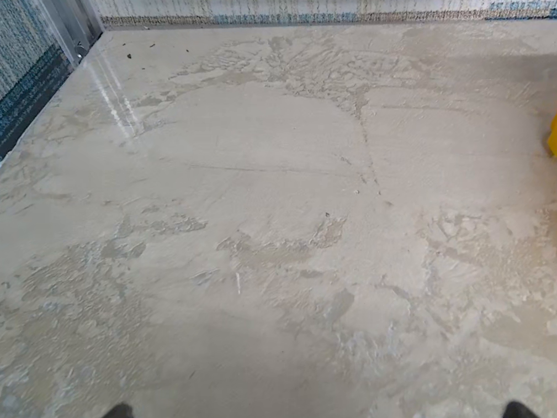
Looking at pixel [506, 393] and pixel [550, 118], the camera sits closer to pixel [506, 393].
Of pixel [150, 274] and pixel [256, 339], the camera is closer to pixel [256, 339].
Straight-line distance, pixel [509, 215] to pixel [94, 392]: 9 inches.
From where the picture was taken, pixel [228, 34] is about 14 inches away.
